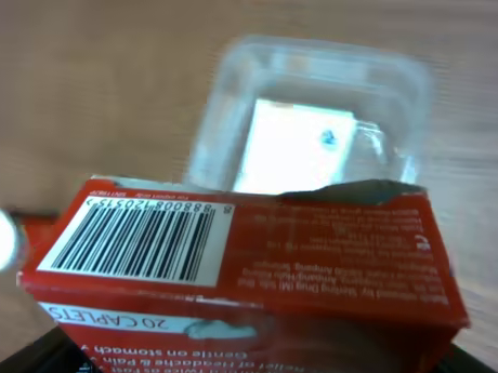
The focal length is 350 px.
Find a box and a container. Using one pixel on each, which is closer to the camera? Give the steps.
Box: at (213, 290), depth ≈ 5.5 cm
Container: at (355, 88), depth ≈ 30.9 cm
Comparison: 5.5 < 30.9
Answer: box
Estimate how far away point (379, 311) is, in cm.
5.2
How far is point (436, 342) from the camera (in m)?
0.054
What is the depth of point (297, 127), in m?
0.321
